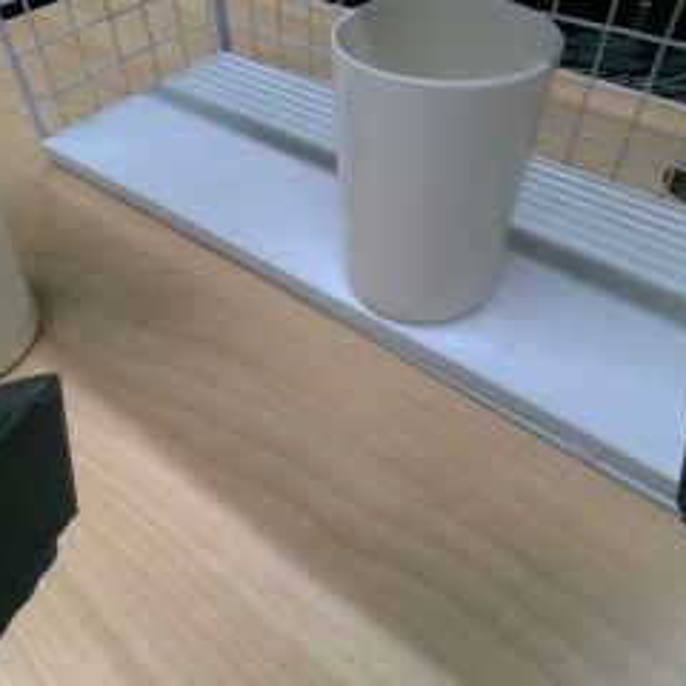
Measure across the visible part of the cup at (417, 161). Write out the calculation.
Actual span ≈ 6.4 cm
Edge pixels: (338, 161), (527, 161)
Span in the image = 527 − 338 = 189 px
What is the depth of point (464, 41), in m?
0.226
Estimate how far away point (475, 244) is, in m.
0.226
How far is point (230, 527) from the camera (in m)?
0.214
